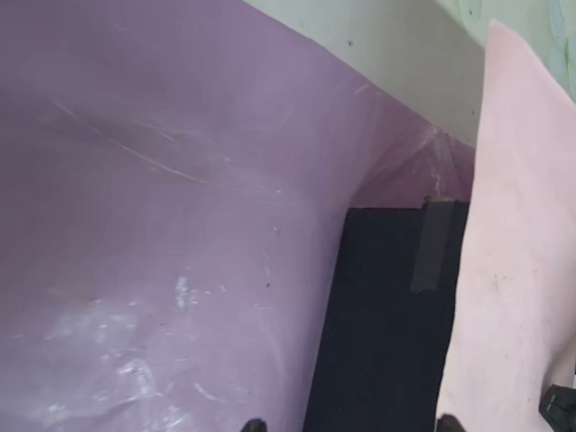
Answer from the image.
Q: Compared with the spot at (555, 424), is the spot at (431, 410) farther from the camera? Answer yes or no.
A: No.
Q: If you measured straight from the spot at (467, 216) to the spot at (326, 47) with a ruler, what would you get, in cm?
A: ~10.8 centimeters.
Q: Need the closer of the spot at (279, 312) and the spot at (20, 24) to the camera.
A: The spot at (20, 24).
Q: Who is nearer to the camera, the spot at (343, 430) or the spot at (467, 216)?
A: The spot at (467, 216).
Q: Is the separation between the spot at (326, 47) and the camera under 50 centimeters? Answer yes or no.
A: Yes.
